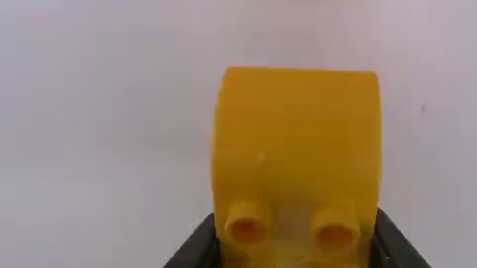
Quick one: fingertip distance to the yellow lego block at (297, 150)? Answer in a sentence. The distance separating the yellow lego block at (297, 150) from the fingertips is 35 mm.
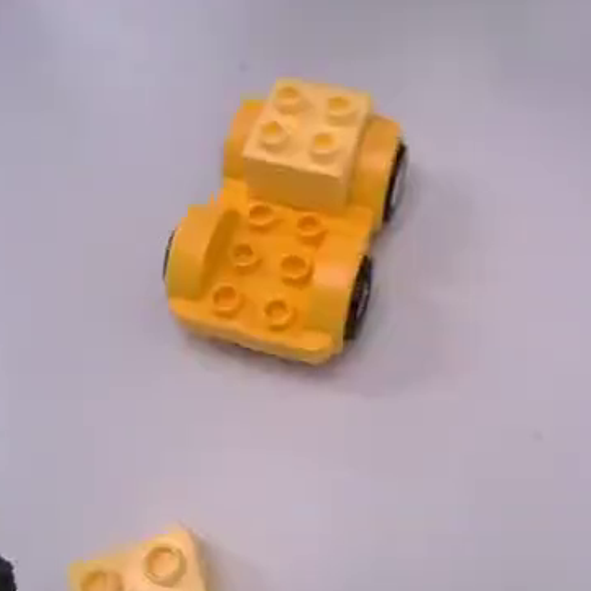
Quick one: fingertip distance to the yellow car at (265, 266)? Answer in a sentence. The distance separating the yellow car at (265, 266) from the fingertips is 120 mm.
